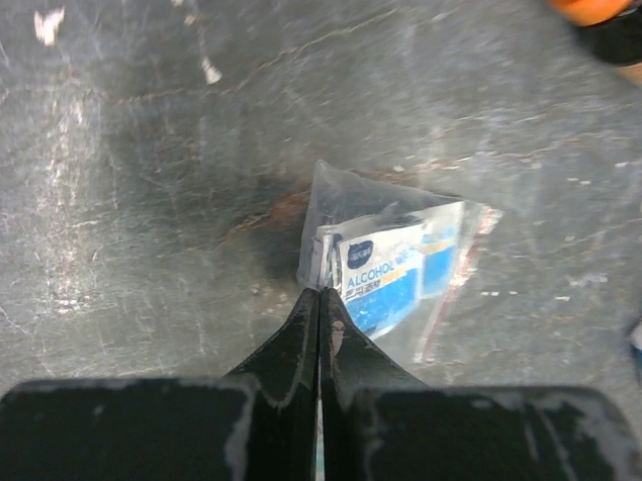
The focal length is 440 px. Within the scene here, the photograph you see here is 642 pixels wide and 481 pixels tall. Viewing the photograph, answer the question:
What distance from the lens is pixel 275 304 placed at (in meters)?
0.19

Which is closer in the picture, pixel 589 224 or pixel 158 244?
pixel 158 244

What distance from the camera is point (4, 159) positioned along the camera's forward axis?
0.14m

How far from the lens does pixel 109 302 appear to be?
16.5 cm

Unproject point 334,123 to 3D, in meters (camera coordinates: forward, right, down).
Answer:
(0.171, 0.005, -0.046)

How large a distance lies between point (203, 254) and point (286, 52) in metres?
0.08

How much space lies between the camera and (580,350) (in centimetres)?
29.7

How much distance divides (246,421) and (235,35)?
14.1 centimetres

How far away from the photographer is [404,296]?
0.19m

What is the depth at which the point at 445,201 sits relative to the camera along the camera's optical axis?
20.4cm

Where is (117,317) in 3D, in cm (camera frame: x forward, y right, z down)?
(16.8, -7.8, 3.0)

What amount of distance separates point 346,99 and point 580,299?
20.9 centimetres

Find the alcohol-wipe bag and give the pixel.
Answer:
[395, 262]

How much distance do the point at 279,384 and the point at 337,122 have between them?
0.12m

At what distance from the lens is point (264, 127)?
16.1 cm

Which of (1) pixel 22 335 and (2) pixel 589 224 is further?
(2) pixel 589 224

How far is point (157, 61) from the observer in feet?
0.46
